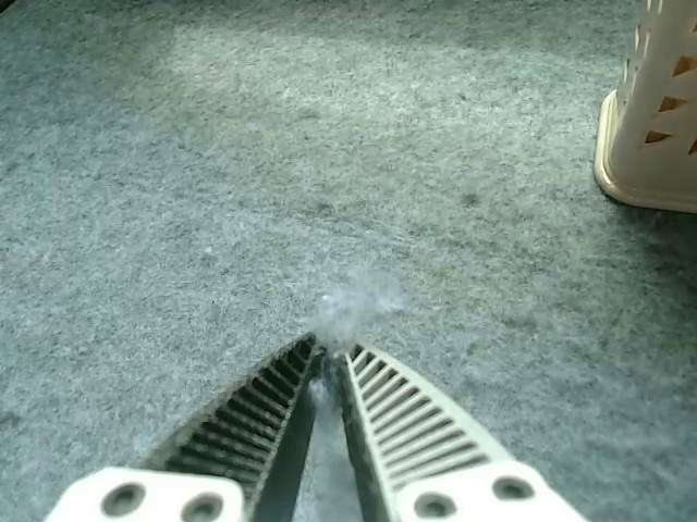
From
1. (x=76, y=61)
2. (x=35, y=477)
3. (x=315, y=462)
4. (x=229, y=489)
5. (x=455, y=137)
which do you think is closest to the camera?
(x=229, y=489)

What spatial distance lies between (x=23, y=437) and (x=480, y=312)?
0.19 m

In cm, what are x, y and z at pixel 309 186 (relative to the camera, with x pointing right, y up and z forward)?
(-1.9, 3.7, 24.5)

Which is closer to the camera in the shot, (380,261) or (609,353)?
(609,353)

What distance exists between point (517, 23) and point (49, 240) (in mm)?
283

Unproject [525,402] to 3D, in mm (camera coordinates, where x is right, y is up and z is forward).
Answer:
(62, -50, 173)

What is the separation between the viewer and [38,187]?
0.28 meters

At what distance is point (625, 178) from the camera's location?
20.2cm

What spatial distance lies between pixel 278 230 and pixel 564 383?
138 mm

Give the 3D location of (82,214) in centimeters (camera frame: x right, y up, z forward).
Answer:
(-14.1, 2.4, 26.2)

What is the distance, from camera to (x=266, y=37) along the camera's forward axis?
1.053 feet

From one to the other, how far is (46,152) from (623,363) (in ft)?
1.05

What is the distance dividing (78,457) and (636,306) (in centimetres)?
22.0

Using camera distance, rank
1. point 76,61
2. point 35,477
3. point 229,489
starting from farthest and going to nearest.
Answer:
point 76,61, point 35,477, point 229,489

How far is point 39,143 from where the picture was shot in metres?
0.30

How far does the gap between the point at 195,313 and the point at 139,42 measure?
0.23 m

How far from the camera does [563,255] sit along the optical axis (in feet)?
0.66

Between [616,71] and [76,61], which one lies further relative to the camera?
[76,61]

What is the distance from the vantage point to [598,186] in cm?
21.5

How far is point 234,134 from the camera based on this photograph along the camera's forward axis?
276mm

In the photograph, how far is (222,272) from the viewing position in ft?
0.74

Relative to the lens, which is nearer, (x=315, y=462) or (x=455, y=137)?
(x=315, y=462)

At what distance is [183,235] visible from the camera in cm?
24.2
